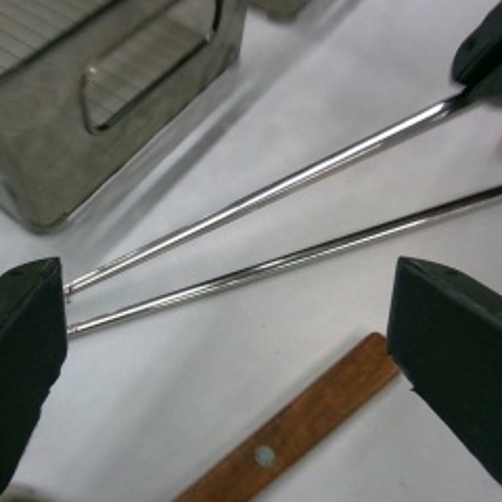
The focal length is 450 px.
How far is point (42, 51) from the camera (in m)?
0.128
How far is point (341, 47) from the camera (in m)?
0.255
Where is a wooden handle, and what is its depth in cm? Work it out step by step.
Location: (293, 429)
Edges: (277, 417), (306, 452)
Size in pixels = √((306 − 277)² + (452 − 417)²) = 45 px
True size ≈ 1.3 cm
Distance = focal length × true size ÷ size in pixels = 450 × 1.3 ÷ 45 = 13.0 cm
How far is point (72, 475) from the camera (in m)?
0.142
